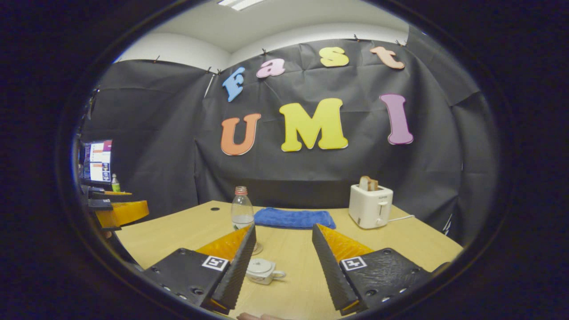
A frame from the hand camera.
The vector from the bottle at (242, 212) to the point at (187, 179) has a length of 886 mm.
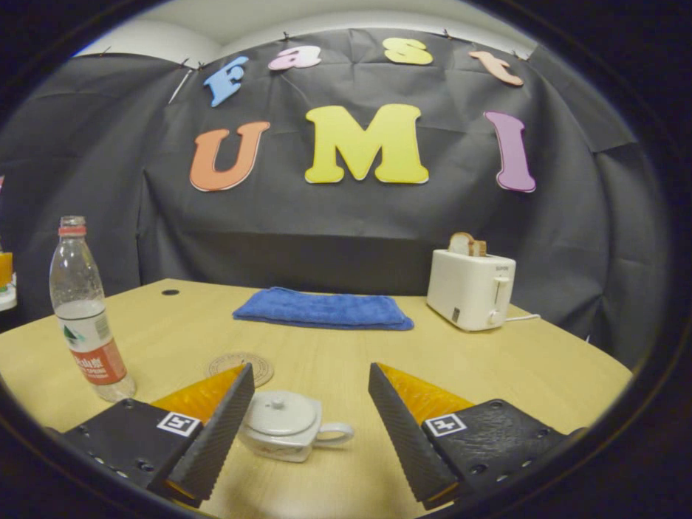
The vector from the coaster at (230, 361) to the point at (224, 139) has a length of 827 mm.
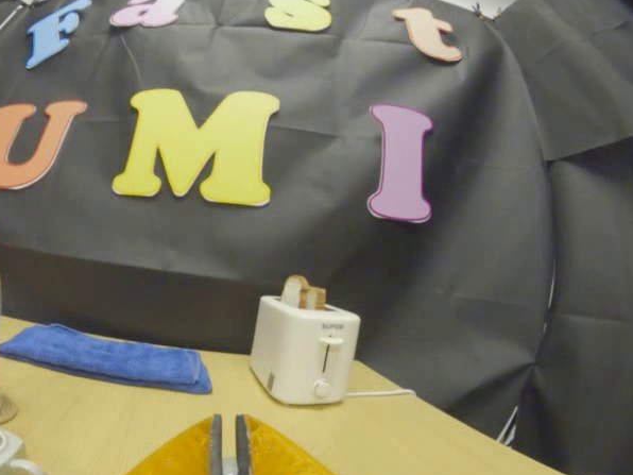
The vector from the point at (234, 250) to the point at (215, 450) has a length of 589 mm.
